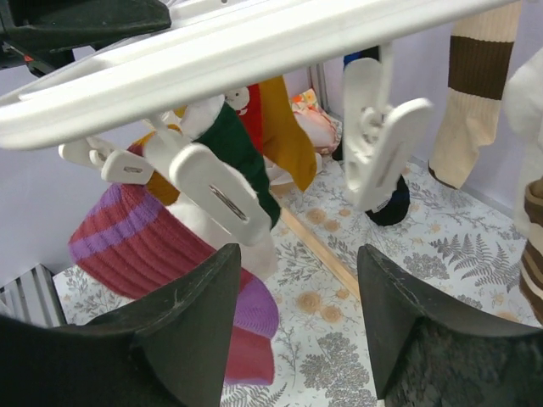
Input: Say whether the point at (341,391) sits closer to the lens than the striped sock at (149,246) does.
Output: no
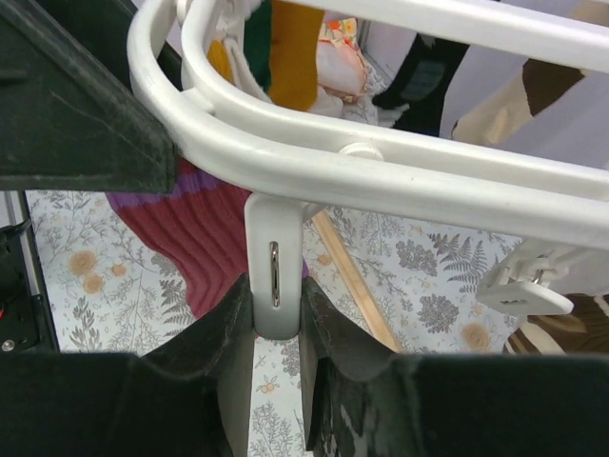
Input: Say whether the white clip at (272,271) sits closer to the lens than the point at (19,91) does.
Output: no
